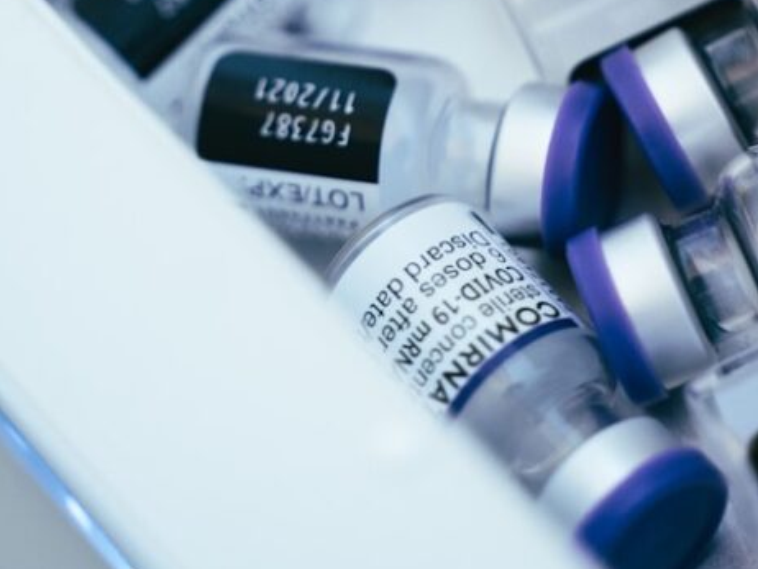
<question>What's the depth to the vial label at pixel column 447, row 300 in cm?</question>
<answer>21 cm.</answer>
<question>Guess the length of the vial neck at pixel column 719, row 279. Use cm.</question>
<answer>1 cm.</answer>
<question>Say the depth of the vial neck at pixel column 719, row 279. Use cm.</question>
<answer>22 cm.</answer>
